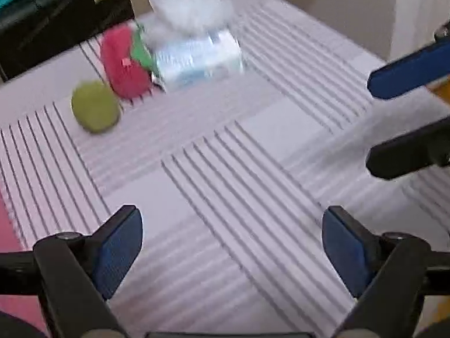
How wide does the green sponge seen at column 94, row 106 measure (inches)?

1.5 inches

